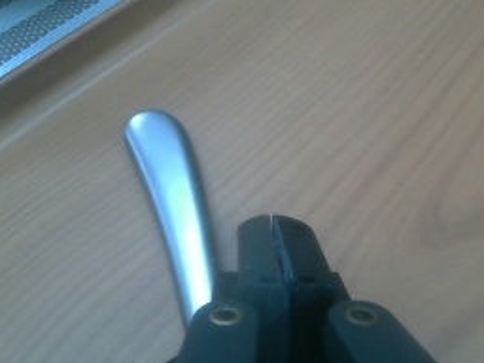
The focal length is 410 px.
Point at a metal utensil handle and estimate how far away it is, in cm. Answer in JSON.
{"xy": [167, 184], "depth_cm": 11.9}
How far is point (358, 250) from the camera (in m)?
0.12
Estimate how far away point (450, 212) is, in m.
0.12
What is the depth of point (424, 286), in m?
0.12
